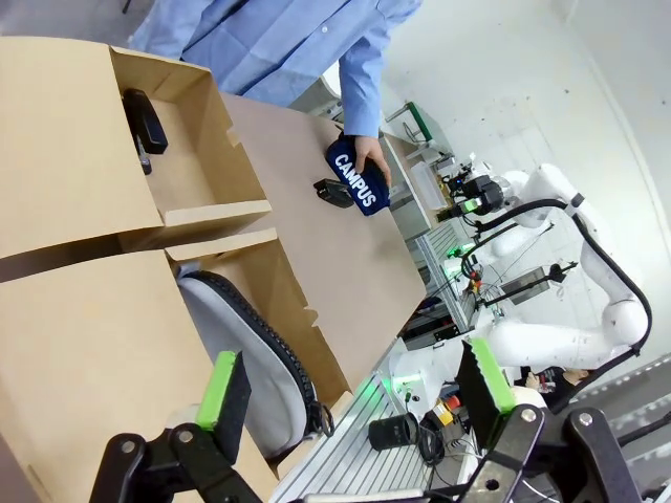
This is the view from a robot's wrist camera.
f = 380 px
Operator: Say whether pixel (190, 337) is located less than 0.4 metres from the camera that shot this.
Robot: yep
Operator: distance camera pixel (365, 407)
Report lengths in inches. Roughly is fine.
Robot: about 35 inches
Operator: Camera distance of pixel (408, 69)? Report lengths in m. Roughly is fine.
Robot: about 3.27 metres
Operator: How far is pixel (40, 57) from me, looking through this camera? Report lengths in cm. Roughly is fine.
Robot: about 24 centimetres
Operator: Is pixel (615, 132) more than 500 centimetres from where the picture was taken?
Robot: nope
